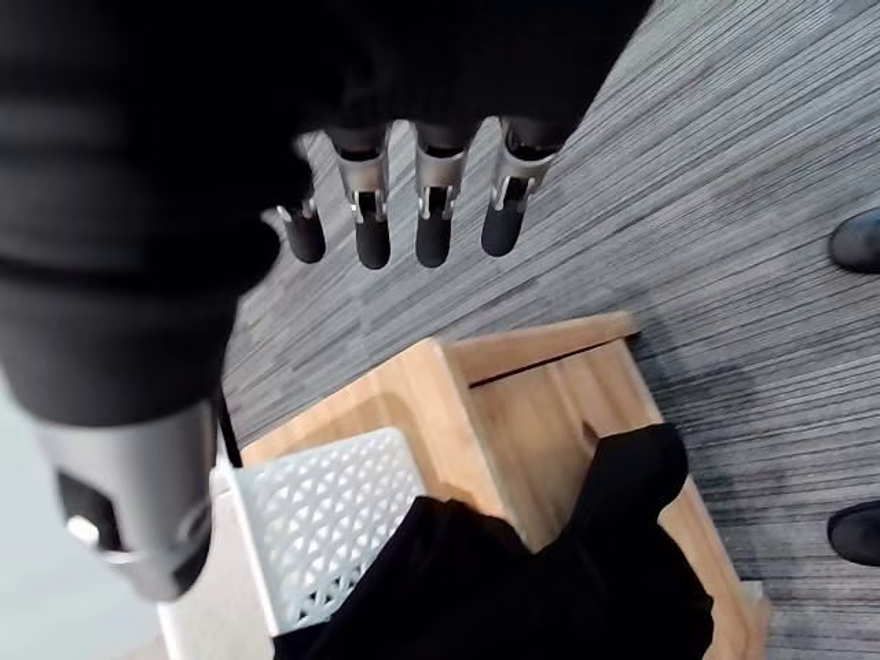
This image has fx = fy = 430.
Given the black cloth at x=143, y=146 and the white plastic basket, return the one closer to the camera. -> the white plastic basket
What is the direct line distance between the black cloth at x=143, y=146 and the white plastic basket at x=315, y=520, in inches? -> 21.4 in
